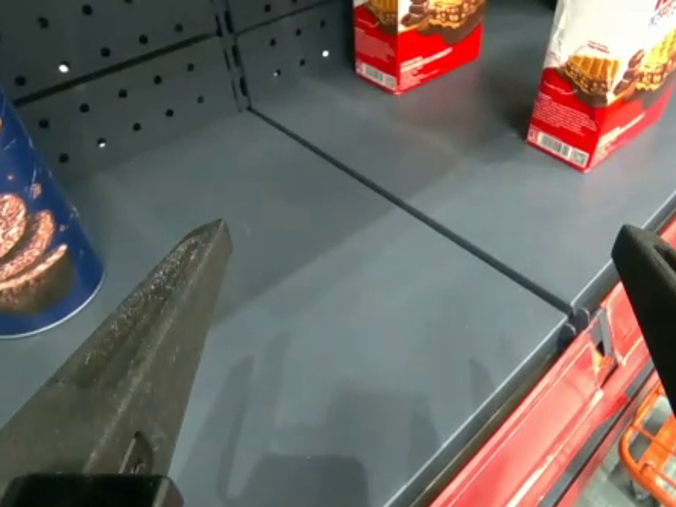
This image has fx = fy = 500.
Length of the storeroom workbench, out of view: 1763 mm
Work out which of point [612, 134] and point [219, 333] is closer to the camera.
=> Point [219, 333]
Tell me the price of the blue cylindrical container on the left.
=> Can't tell from the photo.
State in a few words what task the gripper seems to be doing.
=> Picking or stocking packaged snacks
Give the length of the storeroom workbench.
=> The storeroom workbench is 1763 mm long.
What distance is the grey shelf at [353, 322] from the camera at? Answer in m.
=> 0.234m
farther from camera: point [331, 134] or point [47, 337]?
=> Point [331, 134]
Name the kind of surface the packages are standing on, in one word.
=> Shelf
